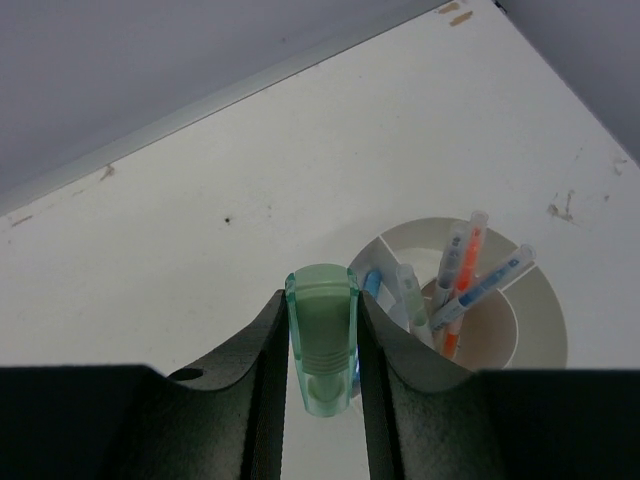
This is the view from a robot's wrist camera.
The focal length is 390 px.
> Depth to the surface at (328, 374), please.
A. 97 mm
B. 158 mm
B.
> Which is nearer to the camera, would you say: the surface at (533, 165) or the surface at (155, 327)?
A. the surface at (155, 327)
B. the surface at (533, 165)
A.
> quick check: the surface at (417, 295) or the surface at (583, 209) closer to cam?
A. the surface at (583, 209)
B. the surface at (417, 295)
B.
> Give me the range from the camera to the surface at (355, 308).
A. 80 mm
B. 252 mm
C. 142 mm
C.
